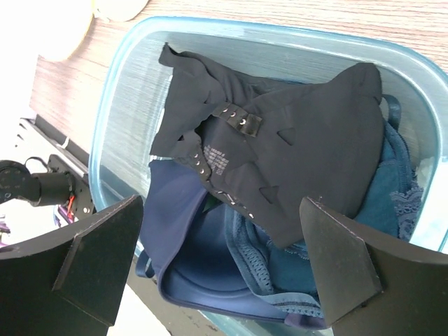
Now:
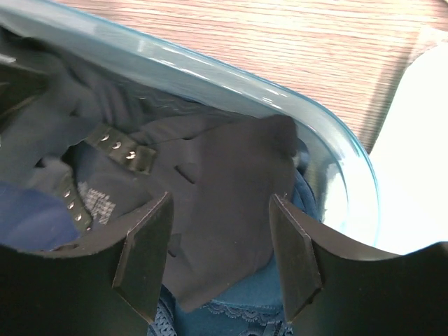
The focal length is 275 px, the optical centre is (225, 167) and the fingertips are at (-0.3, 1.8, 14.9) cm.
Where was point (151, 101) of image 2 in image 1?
[262, 87]
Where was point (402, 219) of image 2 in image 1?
out of view
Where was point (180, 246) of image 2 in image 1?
[277, 195]
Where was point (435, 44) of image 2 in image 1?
out of view
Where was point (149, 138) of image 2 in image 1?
[257, 109]
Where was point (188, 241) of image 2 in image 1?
[284, 192]
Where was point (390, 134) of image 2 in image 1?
out of view
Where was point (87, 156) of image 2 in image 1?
[212, 124]
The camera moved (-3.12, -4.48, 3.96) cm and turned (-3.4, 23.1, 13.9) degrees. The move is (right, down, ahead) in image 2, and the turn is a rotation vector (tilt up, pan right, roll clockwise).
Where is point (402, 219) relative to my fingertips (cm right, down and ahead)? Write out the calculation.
Same point in image 1: out of view, so can't triangulate
Estimated depth ≈ 20.5 cm
Right of the camera ≈ 13.4 cm
Down from the camera ≈ 3.9 cm
Offset = (right, down, depth) − fingertips = (13.4, 3.9, 20.5) − (-0.3, 1.8, 14.9) = (13.7, 2.1, 5.6) cm
Between the fingers? no
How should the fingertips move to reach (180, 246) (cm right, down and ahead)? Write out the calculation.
Same point in image 1: (277, 195)
Lens distortion: small
With the camera's turn undone = (277, 195) rotated by (3.4, -23.1, -13.9) degrees = (169, 179)
Parallax in y = 179 − 246 = -67 px
Pixels from centre = 179 − 167 = 12 px
Depth = (focal length × move down − pixels from centre × move ahead) / parallax = (275 × (-4.48) − 12 × 3.96) / (-67) = (-1232 − 47.52) / (-67) = -1279.52 / (-67) = 19.1 cm
Right of the camera = (x − centre x) × depth / focal length = (180 − 225) × 19.1 / 275 = -3.1 cm
Down from the camera = (y − centre y) × depth / focal length = (246 − 167) × 19.1 / 275 = 5.5 cm
Offset = (right, down, depth) − fingertips = (-3.1, 5.5, 19.1) − (-0.3, 1.8, 14.9) = (-2.8, 3.7, 4.2) cm
Between the fingers? no
